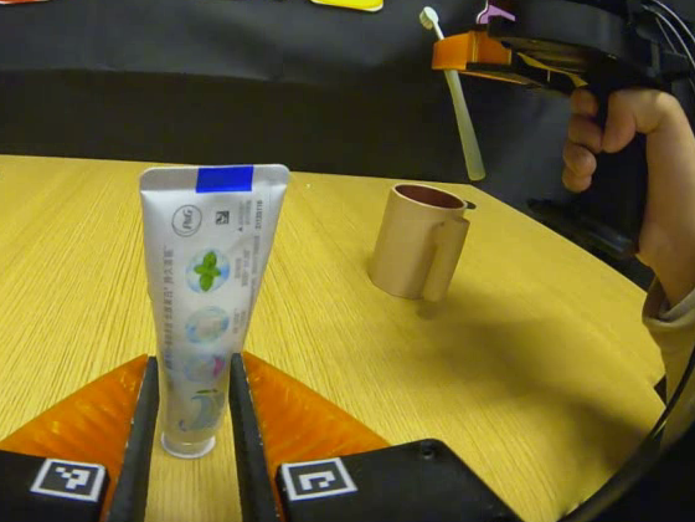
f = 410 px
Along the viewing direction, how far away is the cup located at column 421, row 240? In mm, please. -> 356mm.
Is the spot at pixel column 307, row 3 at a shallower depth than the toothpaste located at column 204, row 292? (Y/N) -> N.
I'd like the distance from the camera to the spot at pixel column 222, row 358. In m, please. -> 0.133m.
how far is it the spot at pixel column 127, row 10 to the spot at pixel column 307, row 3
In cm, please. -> 30.7cm.
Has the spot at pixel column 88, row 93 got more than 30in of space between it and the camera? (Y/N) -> N.
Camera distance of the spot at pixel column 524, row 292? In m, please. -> 0.441m.
